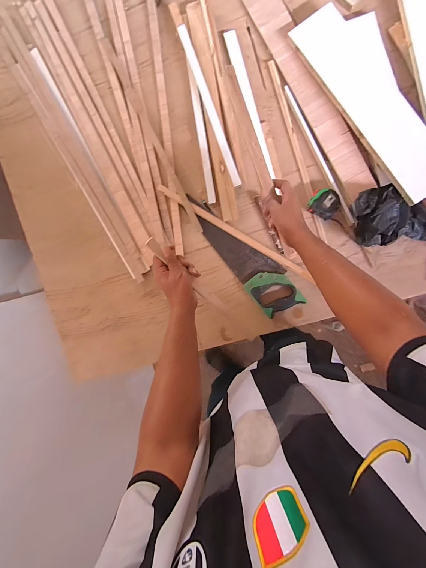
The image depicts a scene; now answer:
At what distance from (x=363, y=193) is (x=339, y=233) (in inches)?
4.38

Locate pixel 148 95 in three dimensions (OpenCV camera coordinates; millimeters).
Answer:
(-178, -520, 691)

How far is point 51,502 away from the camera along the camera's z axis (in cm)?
120.1

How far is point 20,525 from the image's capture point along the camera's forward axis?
3.634ft

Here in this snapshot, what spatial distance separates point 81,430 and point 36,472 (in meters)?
0.244

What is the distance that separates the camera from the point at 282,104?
656 mm

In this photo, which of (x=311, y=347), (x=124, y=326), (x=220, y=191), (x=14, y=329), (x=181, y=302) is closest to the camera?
(x=181, y=302)

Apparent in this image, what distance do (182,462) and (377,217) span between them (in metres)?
0.647

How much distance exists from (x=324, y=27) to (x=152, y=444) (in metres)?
0.977

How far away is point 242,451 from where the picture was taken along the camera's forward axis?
308 millimetres

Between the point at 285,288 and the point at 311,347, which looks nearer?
the point at 311,347

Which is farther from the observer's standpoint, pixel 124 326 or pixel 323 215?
pixel 124 326

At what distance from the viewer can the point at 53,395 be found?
4.326 feet

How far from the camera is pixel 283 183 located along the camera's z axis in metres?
0.550

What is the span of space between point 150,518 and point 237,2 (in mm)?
1048

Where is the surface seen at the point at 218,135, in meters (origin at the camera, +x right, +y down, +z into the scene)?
(0.013, -0.393, 0.661)

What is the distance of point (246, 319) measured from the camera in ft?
2.318

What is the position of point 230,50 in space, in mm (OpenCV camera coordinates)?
(45, -603, 646)

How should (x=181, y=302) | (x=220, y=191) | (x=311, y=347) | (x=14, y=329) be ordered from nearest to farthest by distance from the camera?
(x=181, y=302)
(x=311, y=347)
(x=220, y=191)
(x=14, y=329)

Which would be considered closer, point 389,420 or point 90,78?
point 389,420

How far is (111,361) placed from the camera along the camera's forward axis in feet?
2.504

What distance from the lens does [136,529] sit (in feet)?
0.841

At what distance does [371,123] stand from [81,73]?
0.797 meters
